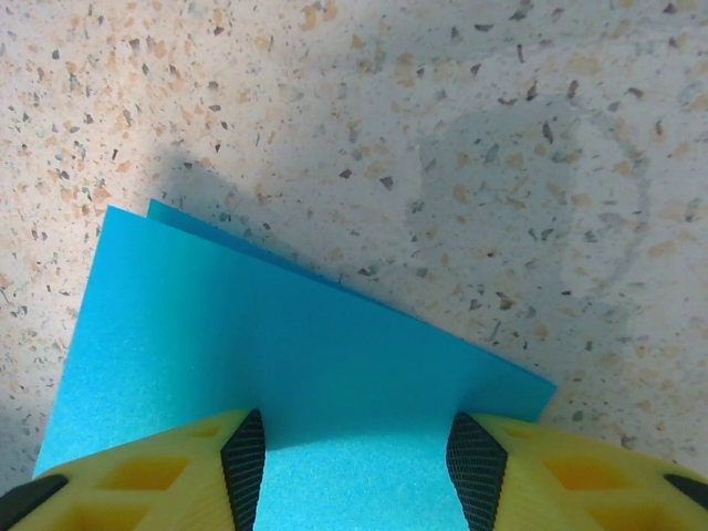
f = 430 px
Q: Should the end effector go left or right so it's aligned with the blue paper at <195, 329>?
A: Left.
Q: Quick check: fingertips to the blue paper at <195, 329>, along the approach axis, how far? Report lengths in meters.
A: Roughly 0.015 meters.
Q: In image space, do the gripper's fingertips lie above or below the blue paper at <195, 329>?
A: Below.
